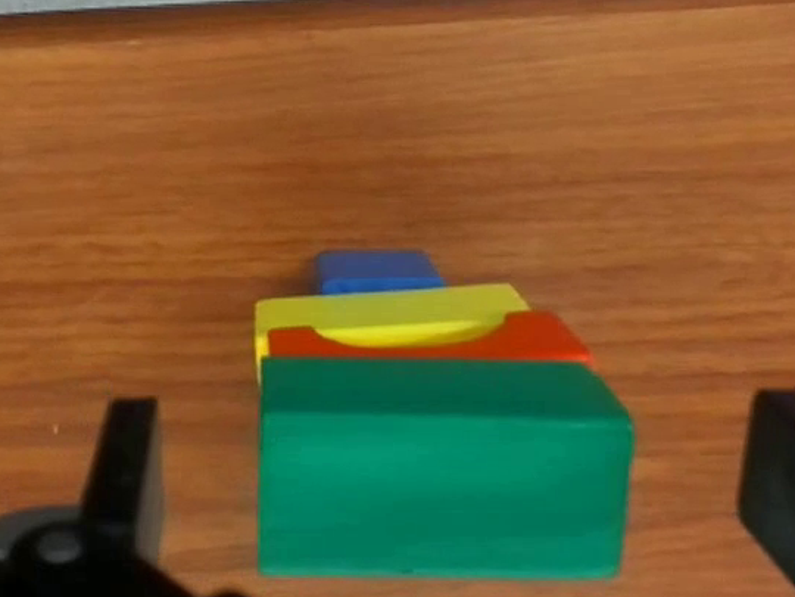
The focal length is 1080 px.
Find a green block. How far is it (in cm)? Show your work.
Location: (442, 462)
Edge pixels: (259, 466), (627, 472)
Size in pixels = √((627 − 259)² + (472 − 466)²) = 368 px
Actual size ≈ 6.2 cm
Depth = focal length × actual size / size in pixels = 1080 × 6.2 / 368 = 18.2 cm
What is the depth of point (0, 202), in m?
0.28
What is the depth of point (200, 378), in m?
0.29
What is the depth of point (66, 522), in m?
0.12
